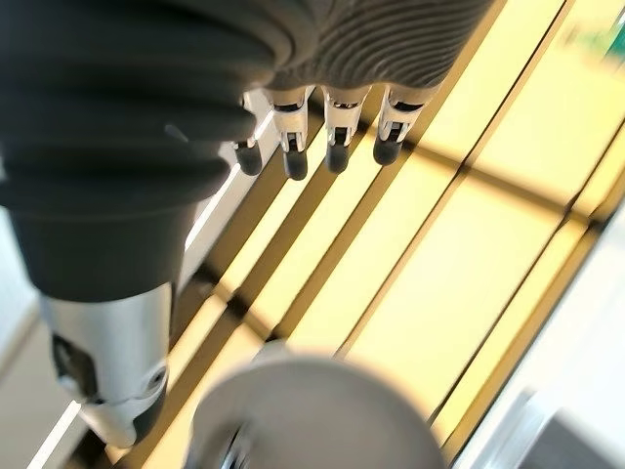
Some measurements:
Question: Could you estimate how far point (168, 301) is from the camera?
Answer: 0.07 metres

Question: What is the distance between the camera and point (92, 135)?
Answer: 0.04 metres

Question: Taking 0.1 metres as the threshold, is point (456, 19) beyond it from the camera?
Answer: No

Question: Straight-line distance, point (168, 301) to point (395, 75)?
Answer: 0.08 metres

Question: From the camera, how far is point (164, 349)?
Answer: 0.08 metres

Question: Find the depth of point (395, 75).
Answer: 0.08 metres

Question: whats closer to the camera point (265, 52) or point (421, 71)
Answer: Point (265, 52)

